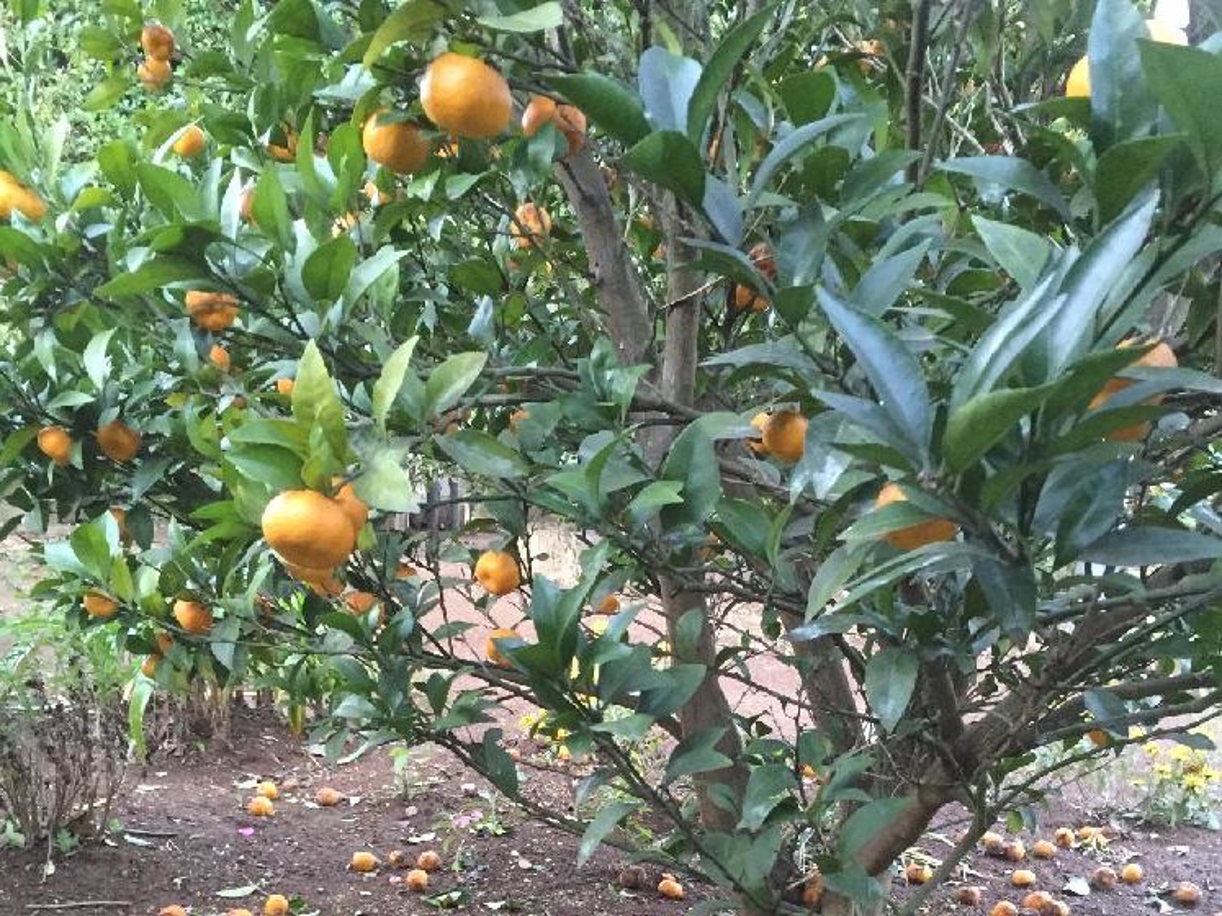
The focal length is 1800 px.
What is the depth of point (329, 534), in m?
1.13
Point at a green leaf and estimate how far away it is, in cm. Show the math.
Pixel: (885, 370)
Edge pixels: (822, 287), (928, 453)
Span in the image = sqrt((928 - 822)**2 + (453 - 287)**2) = 197 px
Actual span ~ 10.5 cm
Distance from the camera = focal length * actual span / span in the image = 1800 * 10.5 / 197 = 95.9 cm
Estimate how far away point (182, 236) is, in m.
1.36
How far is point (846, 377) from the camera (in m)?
1.20
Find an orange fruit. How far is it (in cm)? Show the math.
Pixel: (1123, 383)
Edge pixels: (1109, 439), (1160, 341)
Span in the image = sqrt((1160 - 1109)**2 + (439 - 341)**2) = 110 px
Actual span ~ 6.4 cm
Distance from the camera = focal length * actual span / span in the image = 1800 * 6.4 / 110 = 104.7 cm
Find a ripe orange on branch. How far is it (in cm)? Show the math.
Pixel: (308, 529)
Edge pixels: (264, 509), (352, 550)
Span in the image = sqrt((352 - 264)**2 + (550 - 509)**2) = 97 px
Actual span ~ 6.1 cm
Distance from the camera = focal length * actual span / span in the image = 1800 * 6.1 / 97 = 113.2 cm
